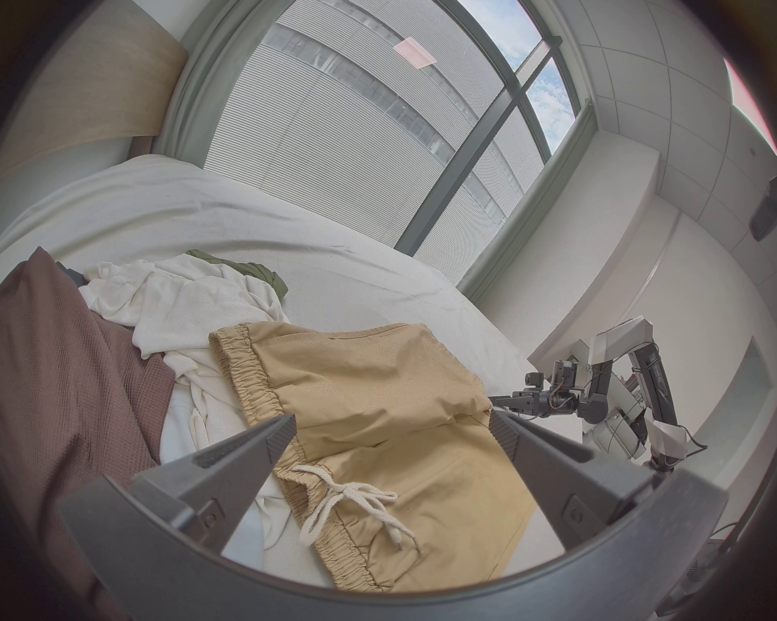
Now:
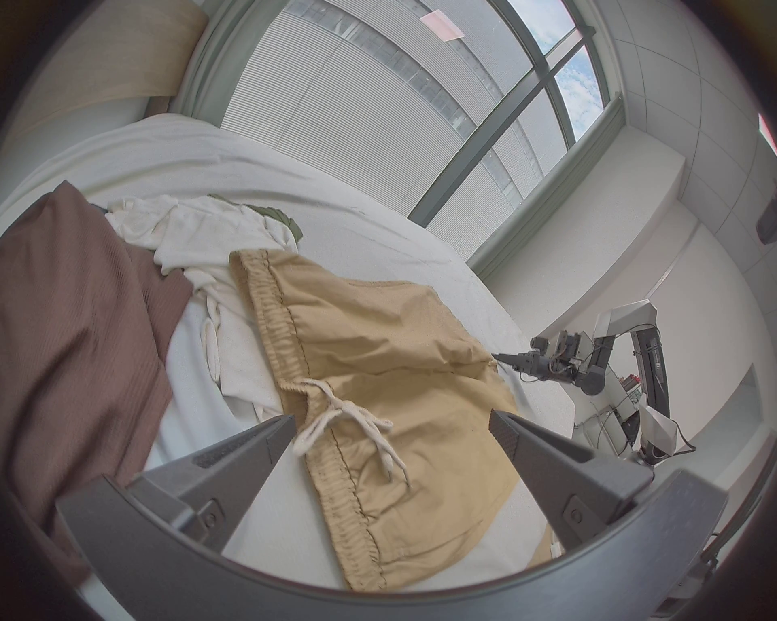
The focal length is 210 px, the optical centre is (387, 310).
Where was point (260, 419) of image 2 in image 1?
[262, 507]
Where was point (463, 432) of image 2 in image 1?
[470, 482]
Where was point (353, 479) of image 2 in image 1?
[363, 555]
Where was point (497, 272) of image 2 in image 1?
[488, 292]
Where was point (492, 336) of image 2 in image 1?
[490, 365]
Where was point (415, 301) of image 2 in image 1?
[410, 346]
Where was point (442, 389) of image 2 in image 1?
[445, 441]
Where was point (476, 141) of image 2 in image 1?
[456, 165]
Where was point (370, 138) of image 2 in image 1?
[352, 172]
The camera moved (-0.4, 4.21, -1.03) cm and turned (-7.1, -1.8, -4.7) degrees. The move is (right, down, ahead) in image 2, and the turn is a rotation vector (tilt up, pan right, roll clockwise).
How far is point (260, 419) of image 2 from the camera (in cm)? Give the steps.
Same point in image 1: (262, 507)
Lens distortion: too large to triangulate
Depth by eye: about 13.4 cm
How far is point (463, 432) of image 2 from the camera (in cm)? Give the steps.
Same point in image 1: (470, 482)
Lens distortion: too large to triangulate
Depth by eye: about 26.0 cm
